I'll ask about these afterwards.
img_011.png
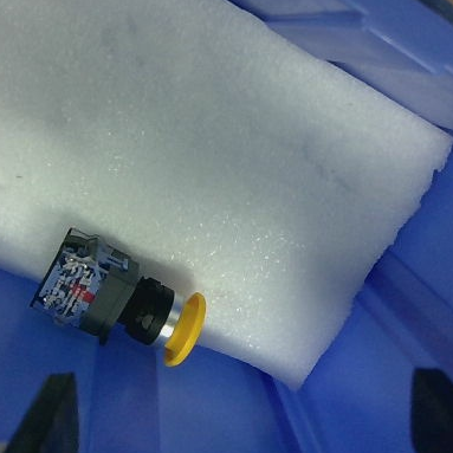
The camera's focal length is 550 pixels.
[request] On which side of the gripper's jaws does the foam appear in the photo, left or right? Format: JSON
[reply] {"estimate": "left"}
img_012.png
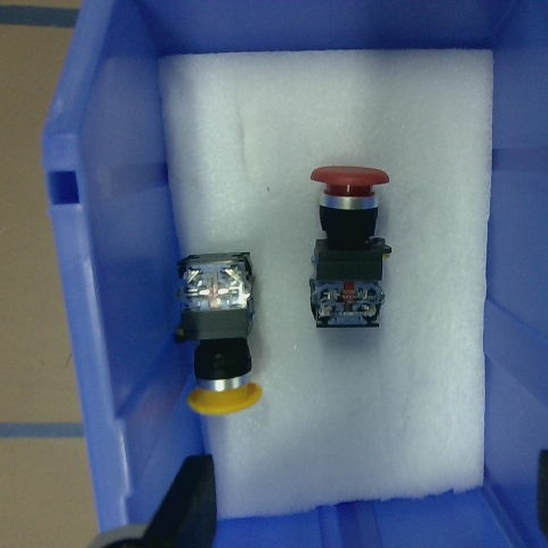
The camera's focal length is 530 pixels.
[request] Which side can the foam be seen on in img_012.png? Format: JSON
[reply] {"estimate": "right"}
